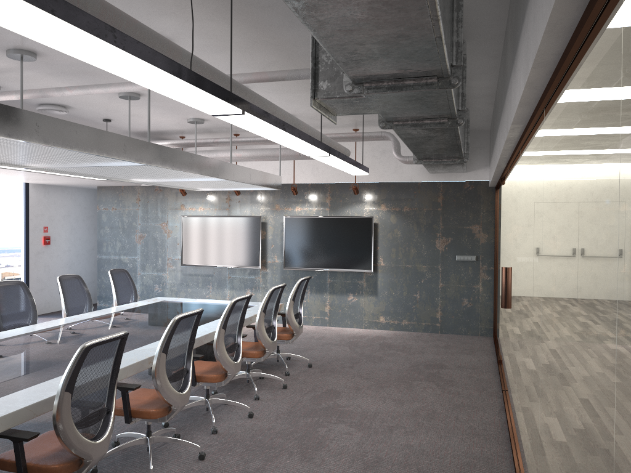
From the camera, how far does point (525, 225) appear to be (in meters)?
3.79

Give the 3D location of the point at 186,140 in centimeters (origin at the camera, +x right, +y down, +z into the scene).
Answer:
(-211, -157, 893)

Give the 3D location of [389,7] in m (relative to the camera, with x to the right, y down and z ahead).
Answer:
(0.30, -0.93, 2.21)

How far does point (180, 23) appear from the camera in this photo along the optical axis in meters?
4.24

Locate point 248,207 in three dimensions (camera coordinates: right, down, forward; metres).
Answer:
(-1.23, -0.53, 10.05)

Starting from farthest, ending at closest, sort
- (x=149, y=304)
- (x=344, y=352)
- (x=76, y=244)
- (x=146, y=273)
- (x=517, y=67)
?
(x=76, y=244) > (x=146, y=273) > (x=344, y=352) > (x=149, y=304) > (x=517, y=67)

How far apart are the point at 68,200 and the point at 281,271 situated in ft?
16.3

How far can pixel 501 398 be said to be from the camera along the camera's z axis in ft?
18.8

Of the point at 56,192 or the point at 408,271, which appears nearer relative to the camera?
the point at 408,271

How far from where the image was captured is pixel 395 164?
9.28 m

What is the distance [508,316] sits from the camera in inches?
219

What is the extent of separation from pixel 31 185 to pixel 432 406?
870 cm

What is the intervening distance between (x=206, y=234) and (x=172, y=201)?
40.1 inches

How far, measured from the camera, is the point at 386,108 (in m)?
4.09

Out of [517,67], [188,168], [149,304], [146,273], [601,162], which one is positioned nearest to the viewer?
[601,162]

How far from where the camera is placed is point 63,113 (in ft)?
24.4

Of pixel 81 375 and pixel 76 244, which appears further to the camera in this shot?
pixel 76 244

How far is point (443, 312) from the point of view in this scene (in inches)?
359

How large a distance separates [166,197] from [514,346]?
7634mm

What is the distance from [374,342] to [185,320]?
480 cm

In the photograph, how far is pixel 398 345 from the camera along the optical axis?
27.0 ft

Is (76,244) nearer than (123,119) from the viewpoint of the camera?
No

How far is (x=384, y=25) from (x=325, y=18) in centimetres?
27
